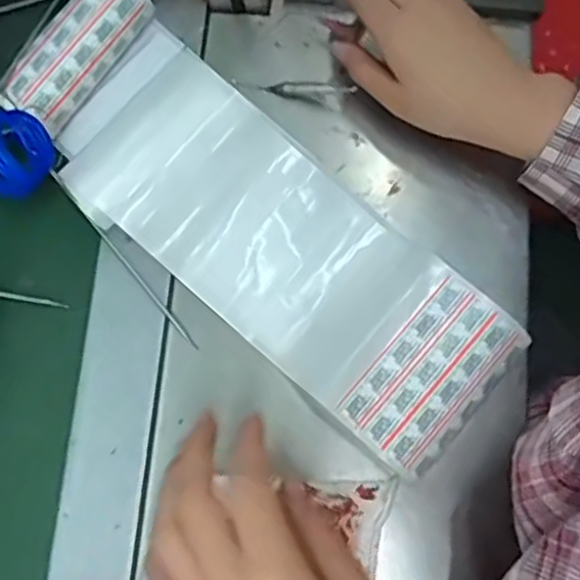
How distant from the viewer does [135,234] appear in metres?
0.431

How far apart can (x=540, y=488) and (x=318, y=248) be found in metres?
0.203

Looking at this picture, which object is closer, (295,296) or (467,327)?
(467,327)

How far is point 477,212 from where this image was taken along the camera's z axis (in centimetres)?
45.3

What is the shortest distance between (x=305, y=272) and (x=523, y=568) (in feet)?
0.713

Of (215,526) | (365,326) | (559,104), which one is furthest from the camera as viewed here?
(365,326)

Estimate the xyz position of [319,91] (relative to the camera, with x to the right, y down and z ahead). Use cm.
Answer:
(1.9, -12.8, 46.2)

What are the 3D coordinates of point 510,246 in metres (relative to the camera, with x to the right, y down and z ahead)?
(0.138, -0.027, 0.447)

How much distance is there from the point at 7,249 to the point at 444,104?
28.6 cm

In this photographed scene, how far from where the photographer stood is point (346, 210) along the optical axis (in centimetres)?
45.5

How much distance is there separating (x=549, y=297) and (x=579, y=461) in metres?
0.337

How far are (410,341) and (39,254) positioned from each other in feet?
0.786

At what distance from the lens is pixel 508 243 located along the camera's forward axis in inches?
17.61

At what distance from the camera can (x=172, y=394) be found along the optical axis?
44.1 cm

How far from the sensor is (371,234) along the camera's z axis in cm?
45.5

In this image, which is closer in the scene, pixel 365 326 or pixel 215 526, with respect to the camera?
pixel 215 526

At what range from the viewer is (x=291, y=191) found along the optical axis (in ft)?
1.494

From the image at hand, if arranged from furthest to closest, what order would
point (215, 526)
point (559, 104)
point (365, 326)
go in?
point (365, 326)
point (559, 104)
point (215, 526)

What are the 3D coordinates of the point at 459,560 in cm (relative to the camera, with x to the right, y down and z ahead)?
(9.9, 15.8, 42.8)

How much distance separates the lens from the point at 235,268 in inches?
17.61

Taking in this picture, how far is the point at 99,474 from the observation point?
0.438 meters

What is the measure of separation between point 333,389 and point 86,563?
0.171m

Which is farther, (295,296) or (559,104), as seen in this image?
(295,296)
